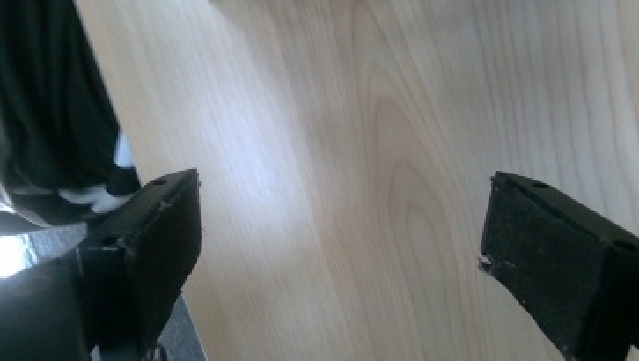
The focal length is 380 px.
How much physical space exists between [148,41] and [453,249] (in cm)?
17.4

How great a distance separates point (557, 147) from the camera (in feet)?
0.568

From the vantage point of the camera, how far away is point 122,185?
268 millimetres

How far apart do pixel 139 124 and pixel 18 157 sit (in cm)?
13.7

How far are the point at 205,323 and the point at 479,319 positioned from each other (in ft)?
0.459

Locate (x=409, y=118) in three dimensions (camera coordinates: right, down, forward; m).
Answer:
(0.040, -0.028, 0.174)

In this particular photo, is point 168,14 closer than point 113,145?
Yes

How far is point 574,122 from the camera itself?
171mm

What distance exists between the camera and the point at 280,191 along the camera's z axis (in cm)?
18.5

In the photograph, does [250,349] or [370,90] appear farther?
[250,349]

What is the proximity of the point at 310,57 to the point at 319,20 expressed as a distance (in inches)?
0.64

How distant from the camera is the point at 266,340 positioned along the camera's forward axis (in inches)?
7.92

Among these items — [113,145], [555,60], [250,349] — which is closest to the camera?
[555,60]

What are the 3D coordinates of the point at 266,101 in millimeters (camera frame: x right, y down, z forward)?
(-25, -37, 176)

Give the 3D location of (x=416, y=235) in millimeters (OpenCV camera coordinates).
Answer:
(46, 26, 185)

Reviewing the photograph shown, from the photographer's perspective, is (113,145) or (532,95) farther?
(113,145)

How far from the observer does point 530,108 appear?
0.170 meters

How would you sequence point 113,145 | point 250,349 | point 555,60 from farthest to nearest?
point 113,145
point 250,349
point 555,60

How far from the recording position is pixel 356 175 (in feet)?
0.593

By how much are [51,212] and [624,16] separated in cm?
39.0

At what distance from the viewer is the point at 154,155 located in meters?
0.185

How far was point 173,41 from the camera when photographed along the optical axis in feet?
0.569

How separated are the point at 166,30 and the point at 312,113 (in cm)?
7.8
